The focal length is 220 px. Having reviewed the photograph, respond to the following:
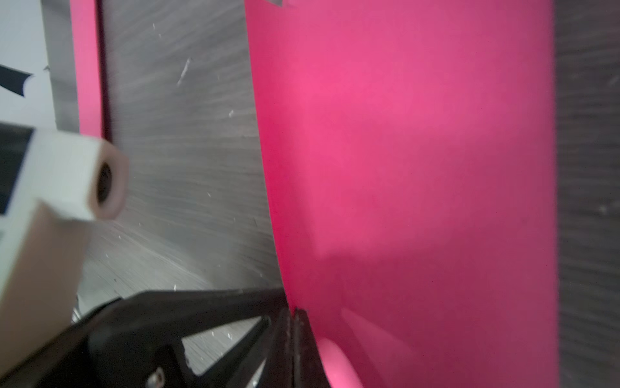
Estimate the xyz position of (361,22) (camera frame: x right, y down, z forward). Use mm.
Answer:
(23, -59, 80)

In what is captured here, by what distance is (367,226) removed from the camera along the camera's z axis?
0.094 metres

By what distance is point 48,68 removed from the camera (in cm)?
37.5

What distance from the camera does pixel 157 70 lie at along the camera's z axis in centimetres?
17.6

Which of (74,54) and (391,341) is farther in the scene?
(74,54)

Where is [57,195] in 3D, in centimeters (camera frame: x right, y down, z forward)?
(-8.4, 0.0, 7.5)

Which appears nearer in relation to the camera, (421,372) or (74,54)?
(421,372)

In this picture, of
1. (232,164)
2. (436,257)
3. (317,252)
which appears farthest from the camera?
(232,164)

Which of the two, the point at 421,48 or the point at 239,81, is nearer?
the point at 421,48

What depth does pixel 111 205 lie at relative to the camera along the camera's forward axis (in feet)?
0.323

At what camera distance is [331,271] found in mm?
108

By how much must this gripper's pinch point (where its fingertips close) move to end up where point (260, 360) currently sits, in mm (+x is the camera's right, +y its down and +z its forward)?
(-20, 25, 11)

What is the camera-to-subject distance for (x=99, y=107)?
9.67 inches

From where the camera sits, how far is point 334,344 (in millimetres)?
110

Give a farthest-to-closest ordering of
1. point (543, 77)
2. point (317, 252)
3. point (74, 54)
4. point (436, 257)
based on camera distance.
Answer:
point (74, 54)
point (317, 252)
point (436, 257)
point (543, 77)

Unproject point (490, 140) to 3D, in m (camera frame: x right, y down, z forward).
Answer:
(0.059, -0.016, 0.067)

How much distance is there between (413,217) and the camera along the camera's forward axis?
0.083 m

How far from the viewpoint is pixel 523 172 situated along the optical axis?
0.066 metres

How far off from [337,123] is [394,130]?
23 mm

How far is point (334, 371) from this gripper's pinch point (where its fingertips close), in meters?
0.040

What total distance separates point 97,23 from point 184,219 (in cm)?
23.0

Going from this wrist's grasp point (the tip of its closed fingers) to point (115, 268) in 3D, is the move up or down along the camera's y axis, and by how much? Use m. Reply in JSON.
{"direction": "down", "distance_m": 0.040}

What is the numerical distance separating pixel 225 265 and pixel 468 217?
0.143 m

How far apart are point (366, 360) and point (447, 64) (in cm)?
11.7

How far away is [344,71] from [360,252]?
2.79 inches

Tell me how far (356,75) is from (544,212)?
0.239 feet

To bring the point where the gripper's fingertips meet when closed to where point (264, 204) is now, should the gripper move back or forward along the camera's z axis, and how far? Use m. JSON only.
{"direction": "forward", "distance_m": 0.032}
